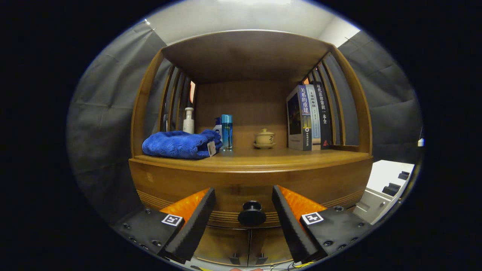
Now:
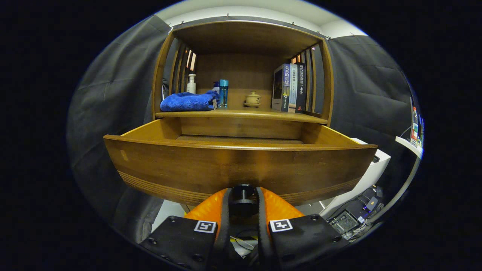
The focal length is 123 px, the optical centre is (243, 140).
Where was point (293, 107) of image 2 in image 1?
[318, 143]
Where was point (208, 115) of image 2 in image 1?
[195, 168]
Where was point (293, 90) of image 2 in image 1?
[315, 120]
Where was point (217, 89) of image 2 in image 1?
[220, 127]
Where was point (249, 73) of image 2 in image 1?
[257, 104]
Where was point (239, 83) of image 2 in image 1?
[247, 118]
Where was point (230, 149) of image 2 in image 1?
moved
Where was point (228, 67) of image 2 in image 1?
[232, 99]
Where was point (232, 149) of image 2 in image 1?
moved
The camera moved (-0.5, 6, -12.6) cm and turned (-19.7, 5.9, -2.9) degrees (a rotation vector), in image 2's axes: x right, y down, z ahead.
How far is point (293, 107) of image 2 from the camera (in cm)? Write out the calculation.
Same point in image 1: (318, 143)
Lens distortion: too large to triangulate
Depth by eye ≈ 47.8 cm
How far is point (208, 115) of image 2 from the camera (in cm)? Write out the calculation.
Same point in image 1: (195, 168)
Lens distortion: too large to triangulate
Depth by eye ≈ 31.5 cm
